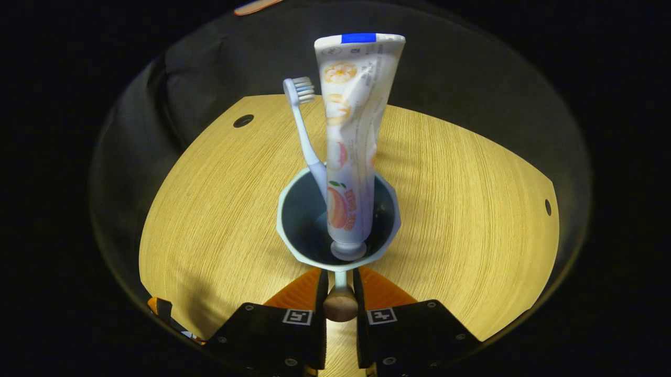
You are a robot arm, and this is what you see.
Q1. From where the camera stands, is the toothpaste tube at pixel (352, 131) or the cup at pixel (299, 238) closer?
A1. the toothpaste tube

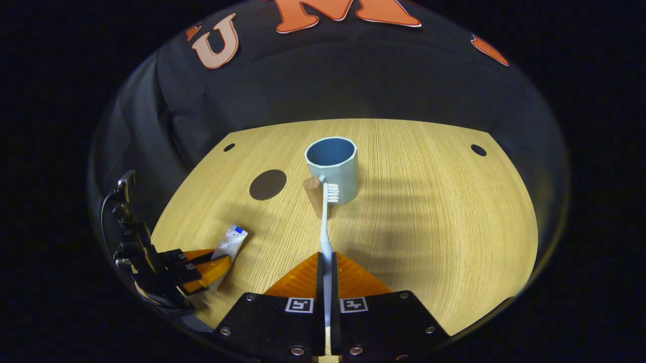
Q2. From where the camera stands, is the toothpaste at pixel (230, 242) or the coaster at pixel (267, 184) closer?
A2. the toothpaste

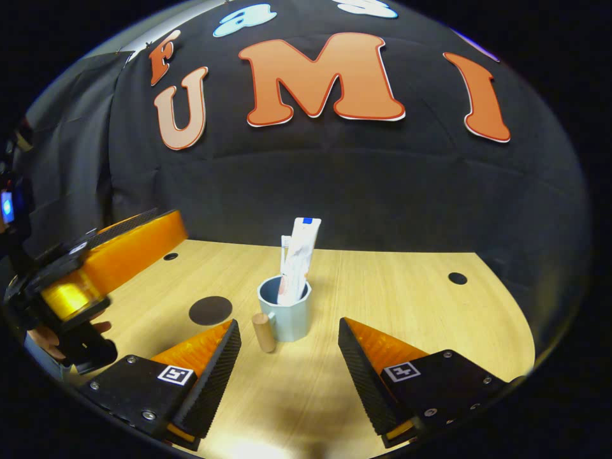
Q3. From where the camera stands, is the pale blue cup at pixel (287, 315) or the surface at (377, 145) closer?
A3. the pale blue cup at pixel (287, 315)

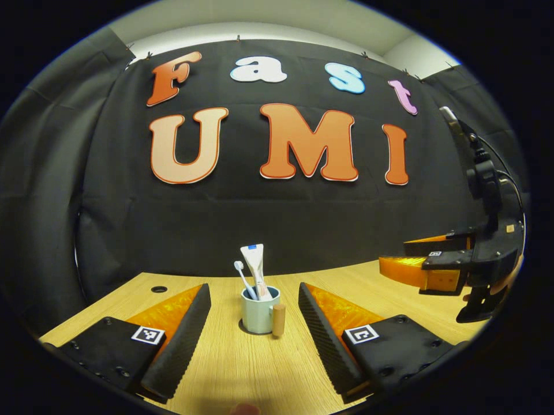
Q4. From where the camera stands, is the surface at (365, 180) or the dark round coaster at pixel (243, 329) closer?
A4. the dark round coaster at pixel (243, 329)

